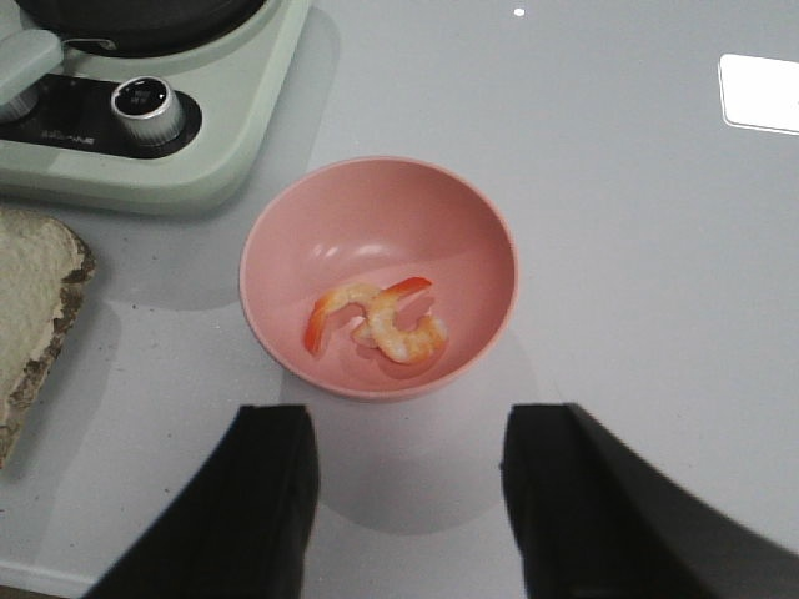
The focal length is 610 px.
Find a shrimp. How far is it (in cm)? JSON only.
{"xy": [337, 298], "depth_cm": 33.5}
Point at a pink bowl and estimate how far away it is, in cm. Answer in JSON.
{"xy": [381, 221], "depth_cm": 34.3}
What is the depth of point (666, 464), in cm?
30.5
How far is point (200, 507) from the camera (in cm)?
8.5
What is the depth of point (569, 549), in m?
0.079
